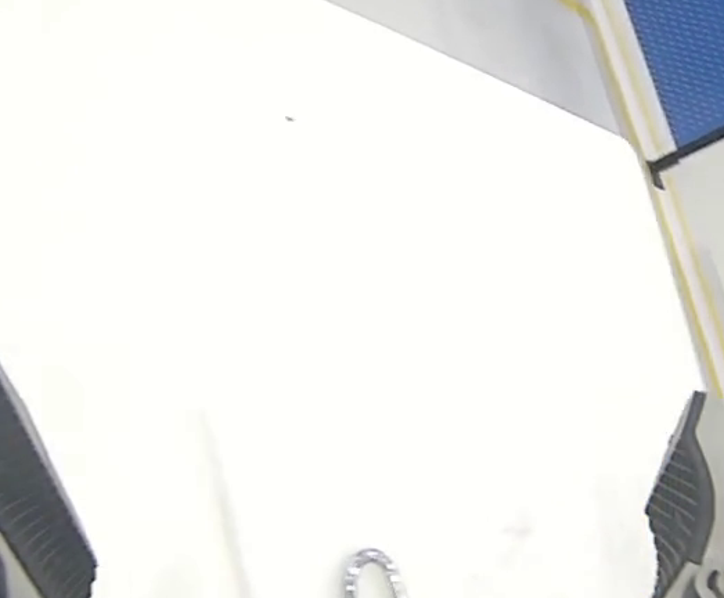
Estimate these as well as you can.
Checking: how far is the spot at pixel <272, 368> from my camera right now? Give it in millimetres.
The camera is 300 mm from the spot at pixel <272, 368>.
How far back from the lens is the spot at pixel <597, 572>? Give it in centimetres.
I'd say 44.9 cm.
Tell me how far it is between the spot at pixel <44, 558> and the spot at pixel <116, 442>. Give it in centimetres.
That's roughly 15.8 cm.
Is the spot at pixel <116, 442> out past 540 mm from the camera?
no
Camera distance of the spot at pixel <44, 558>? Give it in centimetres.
The spot at pixel <44, 558> sits about 8.8 cm away.
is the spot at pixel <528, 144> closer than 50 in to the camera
yes
